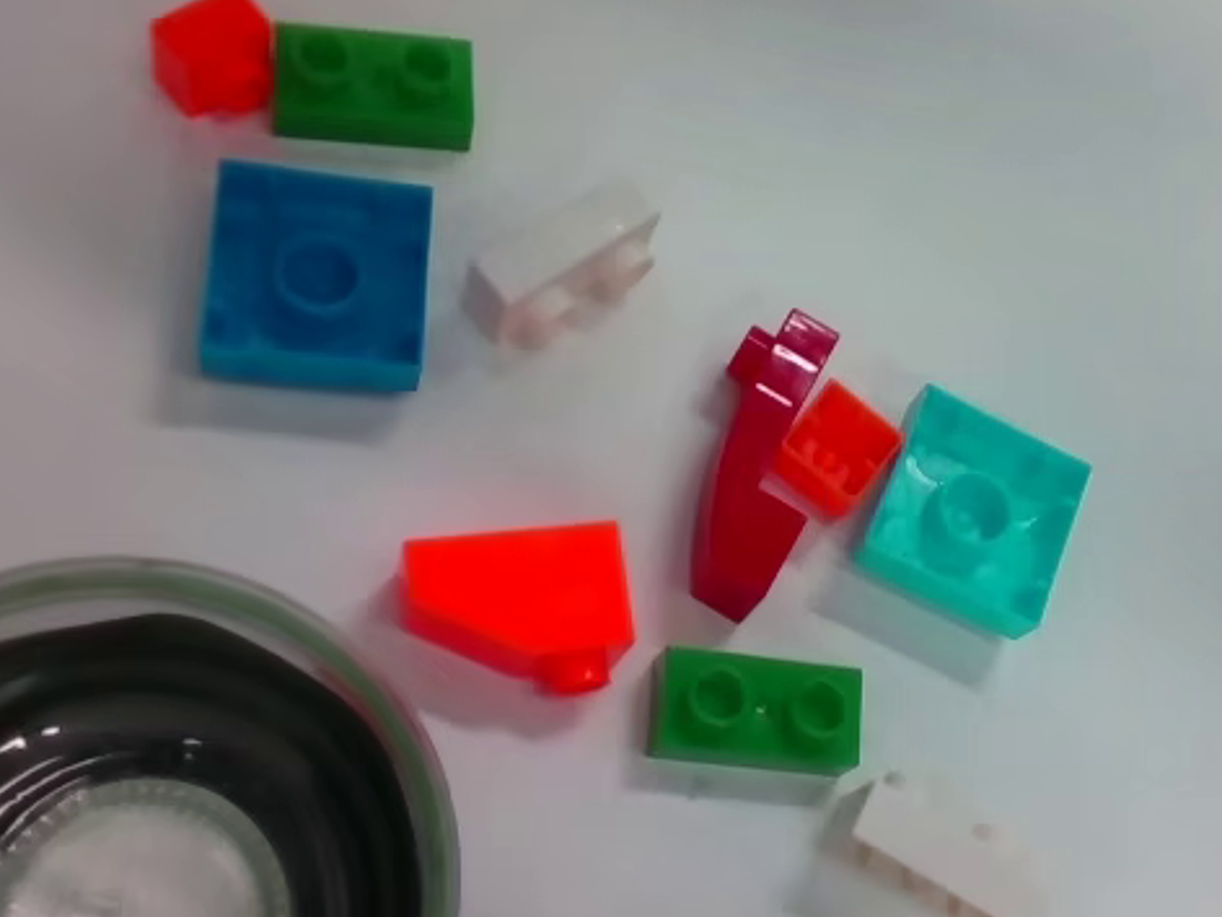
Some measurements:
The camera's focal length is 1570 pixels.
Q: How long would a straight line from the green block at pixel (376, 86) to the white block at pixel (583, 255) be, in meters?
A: 0.044 m
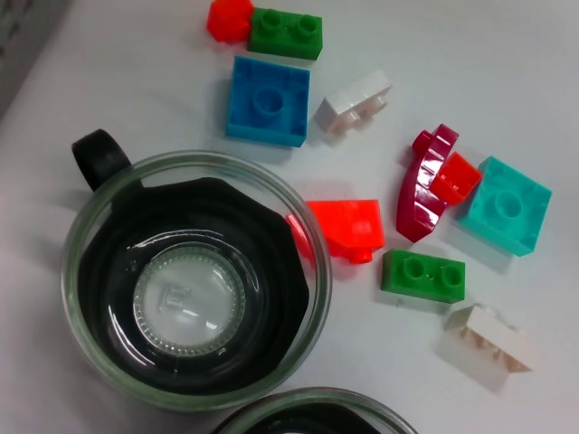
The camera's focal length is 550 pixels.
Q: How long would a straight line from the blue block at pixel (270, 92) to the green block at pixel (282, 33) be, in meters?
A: 0.030 m
